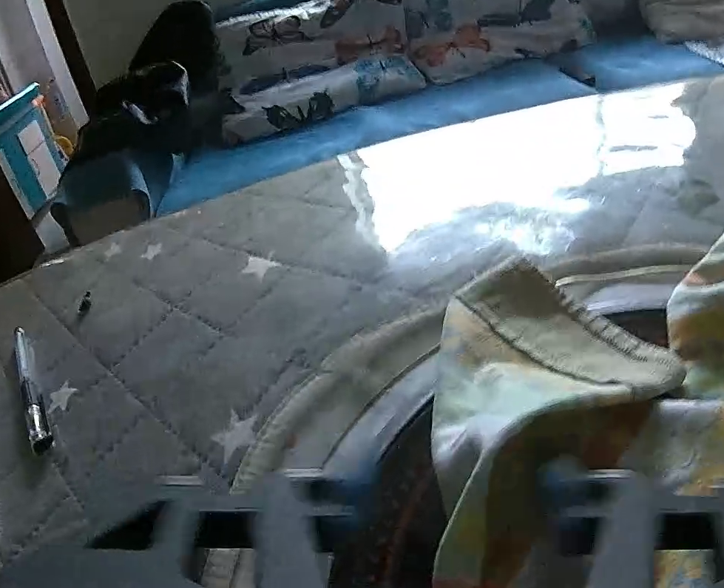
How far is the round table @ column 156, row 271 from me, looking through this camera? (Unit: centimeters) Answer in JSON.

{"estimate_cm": 35.6}

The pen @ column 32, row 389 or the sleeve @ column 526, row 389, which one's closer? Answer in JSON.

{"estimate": "sleeve"}

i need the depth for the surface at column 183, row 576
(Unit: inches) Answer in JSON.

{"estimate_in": 2.6}

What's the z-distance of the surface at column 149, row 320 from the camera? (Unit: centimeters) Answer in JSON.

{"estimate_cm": 31.2}

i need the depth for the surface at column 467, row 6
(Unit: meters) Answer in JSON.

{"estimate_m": 1.520}

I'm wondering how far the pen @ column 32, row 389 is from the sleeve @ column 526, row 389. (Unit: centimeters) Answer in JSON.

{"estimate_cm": 28.1}

